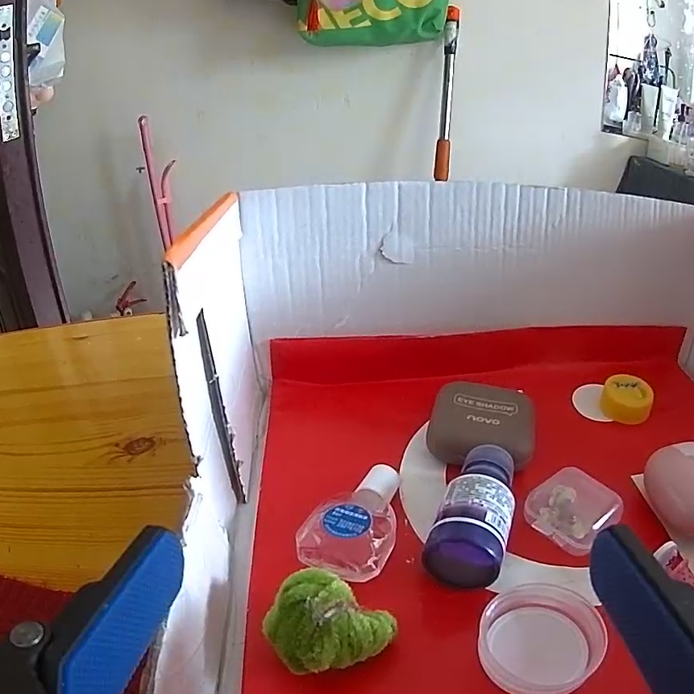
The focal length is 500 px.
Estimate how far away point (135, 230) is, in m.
1.163
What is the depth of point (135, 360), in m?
0.309
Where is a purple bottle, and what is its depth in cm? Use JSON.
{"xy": [471, 514], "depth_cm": 16.8}
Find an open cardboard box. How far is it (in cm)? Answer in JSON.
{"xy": [464, 247], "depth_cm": 23.7}
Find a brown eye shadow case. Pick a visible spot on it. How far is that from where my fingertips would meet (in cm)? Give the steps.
Where the fingertips would meet: at (386, 513), depth ≈ 13.1 cm
Brown eye shadow case: at (482, 421), depth ≈ 22.4 cm
Ahead = object depth - fingertip depth = 22.4 - 13.1 = 9.3 cm
Right of the fingertips ≈ 4.4 cm
Down from the fingertips ≈ -1.8 cm
Total distance = √(ahead² + right² + down²) = √(9.3² + 4.4² + (-1.8)²) = 10.4 cm
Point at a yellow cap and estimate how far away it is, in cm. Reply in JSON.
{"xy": [625, 398], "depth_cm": 24.3}
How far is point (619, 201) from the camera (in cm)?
22.3
